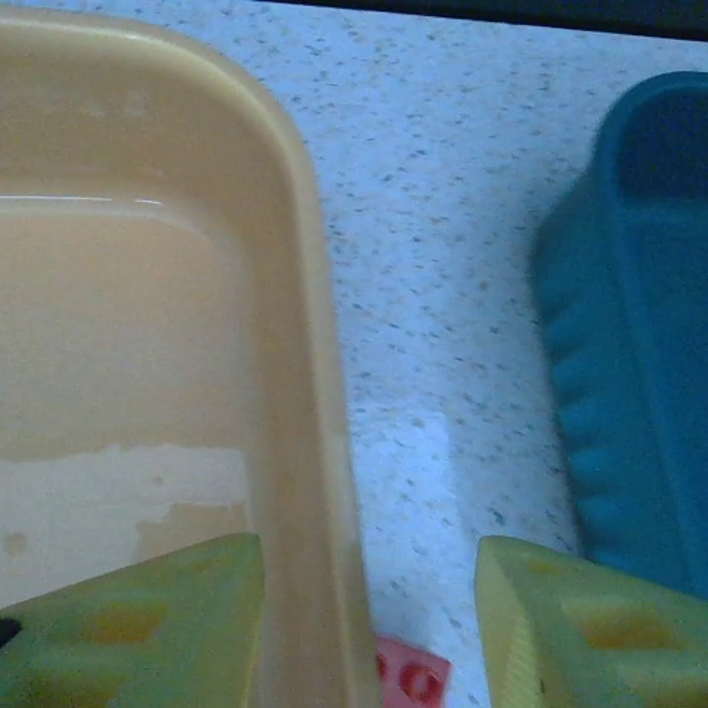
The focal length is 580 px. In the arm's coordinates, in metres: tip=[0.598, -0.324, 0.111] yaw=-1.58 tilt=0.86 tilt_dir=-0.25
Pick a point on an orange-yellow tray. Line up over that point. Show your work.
Orange-yellow tray: pixel (67, 325)
Going straight down, the gripper lands at: (332, 564)
Offset right in the picture ≈ -0.075 m
Offset up in the picture ≈ 0.068 m
Picture right, in the arm's axes = (cos(yaw), sin(yaw)) = (cos(-1.58), sin(-1.58)) = (-0.009, -1.000)
Picture up, in the arm's axes = (-sin(yaw), cos(yaw)) = (1.000, -0.009)
Move = offset right · picture right + offset up · picture up = -0.075 · (-0.009, -1.000) + 0.068 · (1.000, -0.009) = (0.069, 0.074) m
Target = tip + move = (0.598, -0.324) + (0.069, 0.074) = (0.667, -0.250) m
Length of the move = √(0.069² + 0.074²) = 0.101 m
Already lined up (within 0.02 m)? 0.101 ≥ 0.02, so no
